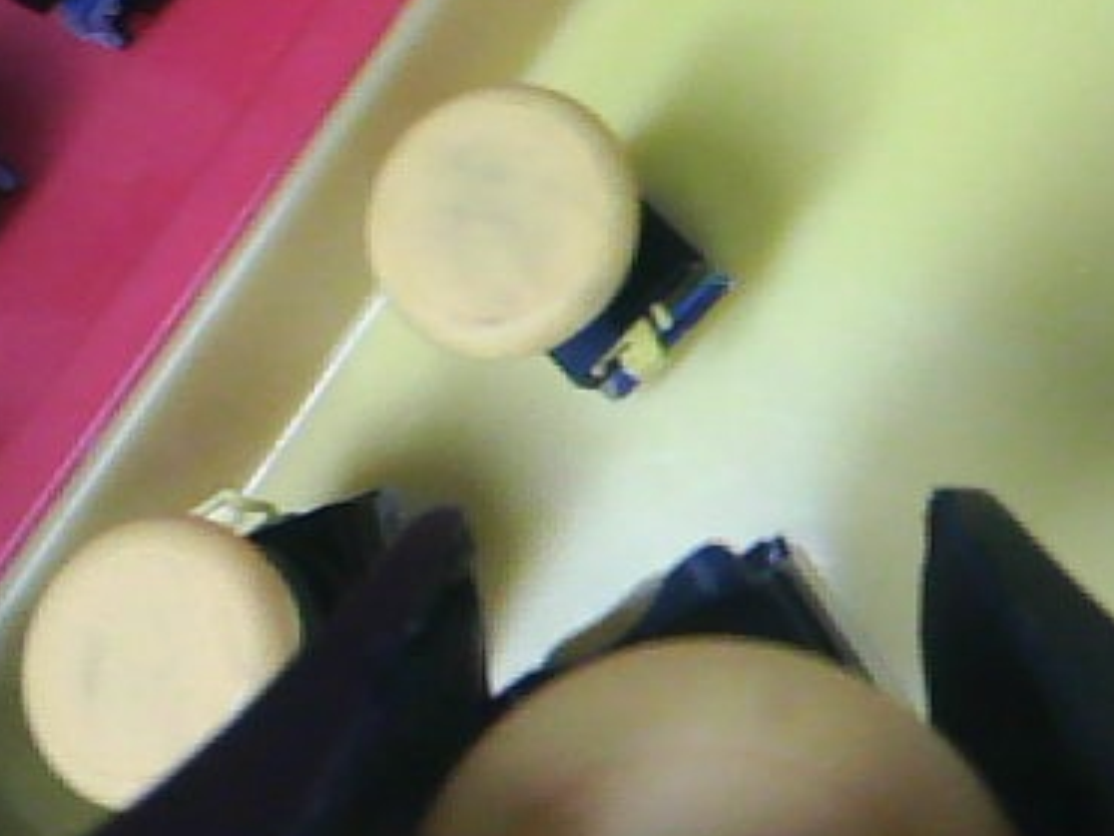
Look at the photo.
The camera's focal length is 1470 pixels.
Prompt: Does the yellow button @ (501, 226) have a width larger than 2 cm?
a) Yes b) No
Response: a

